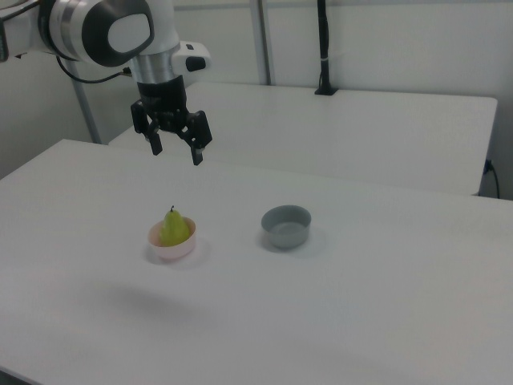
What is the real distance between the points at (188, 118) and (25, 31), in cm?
27.2
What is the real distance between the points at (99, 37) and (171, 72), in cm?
14.7
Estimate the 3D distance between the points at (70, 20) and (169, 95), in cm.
19.4
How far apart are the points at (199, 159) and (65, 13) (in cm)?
32.3
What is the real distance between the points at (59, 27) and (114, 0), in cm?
8.3
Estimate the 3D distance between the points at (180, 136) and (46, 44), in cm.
25.1
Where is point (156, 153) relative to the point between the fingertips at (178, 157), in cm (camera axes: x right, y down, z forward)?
-4.3, -0.8, 1.1
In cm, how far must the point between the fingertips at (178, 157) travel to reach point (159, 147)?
4.5
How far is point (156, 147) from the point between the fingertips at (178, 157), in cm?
4.7
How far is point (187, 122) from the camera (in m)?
0.855
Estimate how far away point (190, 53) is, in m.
0.768
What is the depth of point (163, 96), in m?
0.789
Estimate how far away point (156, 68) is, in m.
0.752
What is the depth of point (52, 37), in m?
0.676
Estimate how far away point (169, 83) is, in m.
0.788
